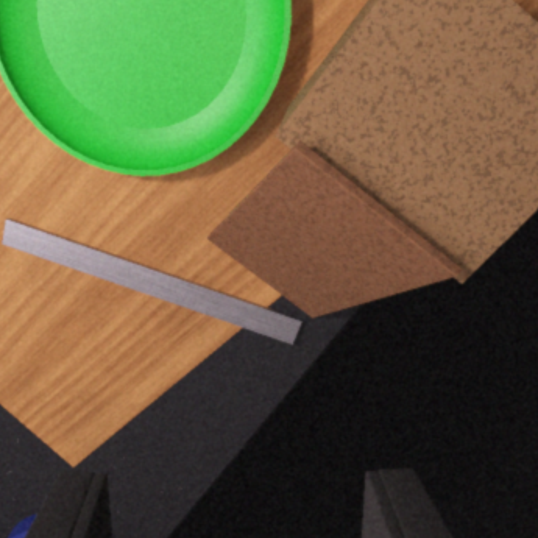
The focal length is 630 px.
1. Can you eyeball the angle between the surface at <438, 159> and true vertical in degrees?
Approx. 90°
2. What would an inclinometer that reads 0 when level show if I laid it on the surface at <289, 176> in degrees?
Approx. 51°
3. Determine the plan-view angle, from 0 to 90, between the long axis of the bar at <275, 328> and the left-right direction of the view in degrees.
Approx. 19°
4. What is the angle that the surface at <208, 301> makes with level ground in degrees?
Approx. 0°
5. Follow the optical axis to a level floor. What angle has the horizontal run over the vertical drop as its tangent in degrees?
Approx. 21°
